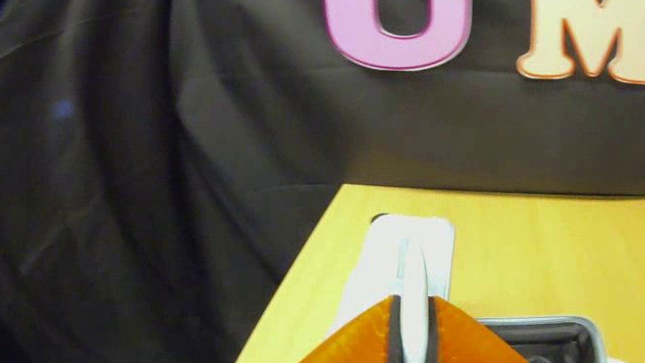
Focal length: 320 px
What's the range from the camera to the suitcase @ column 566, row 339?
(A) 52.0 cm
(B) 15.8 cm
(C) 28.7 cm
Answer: (C) 28.7 cm
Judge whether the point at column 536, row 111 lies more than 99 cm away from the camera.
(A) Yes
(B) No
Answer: (B) No
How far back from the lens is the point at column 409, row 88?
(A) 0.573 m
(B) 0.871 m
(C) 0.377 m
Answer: (A) 0.573 m
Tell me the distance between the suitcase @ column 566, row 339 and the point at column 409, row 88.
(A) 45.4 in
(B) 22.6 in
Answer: (B) 22.6 in
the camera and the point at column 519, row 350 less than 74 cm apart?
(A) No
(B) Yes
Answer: (B) Yes
